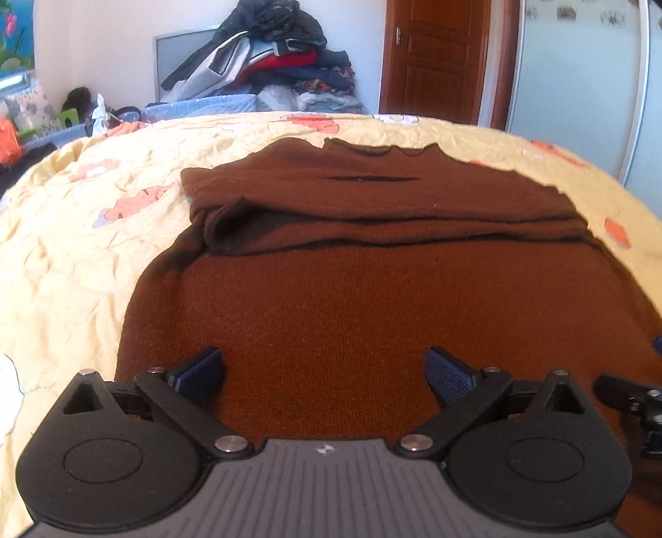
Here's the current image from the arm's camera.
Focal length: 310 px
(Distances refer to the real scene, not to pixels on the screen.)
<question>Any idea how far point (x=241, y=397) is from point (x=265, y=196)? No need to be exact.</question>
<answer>Approx. 14 centimetres</answer>
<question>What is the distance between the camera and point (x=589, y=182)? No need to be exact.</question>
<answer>Approx. 43 centimetres</answer>
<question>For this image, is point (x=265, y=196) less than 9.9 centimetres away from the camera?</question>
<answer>No</answer>
